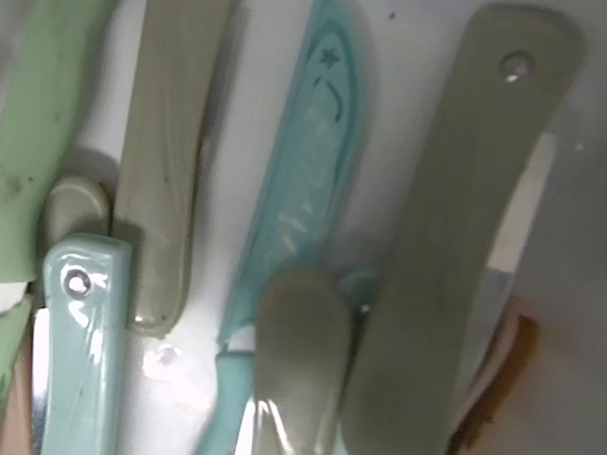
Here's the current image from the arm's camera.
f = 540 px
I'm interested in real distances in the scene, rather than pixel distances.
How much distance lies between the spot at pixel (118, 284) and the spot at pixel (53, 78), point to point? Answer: ~4.9 cm.
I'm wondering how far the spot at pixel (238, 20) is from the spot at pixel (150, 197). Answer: ~4.6 cm.
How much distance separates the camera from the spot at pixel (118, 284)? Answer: ~12.7 cm.
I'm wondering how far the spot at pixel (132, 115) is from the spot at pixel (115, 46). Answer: ~2.0 cm.
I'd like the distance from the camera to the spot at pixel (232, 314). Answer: ~14.3 cm.
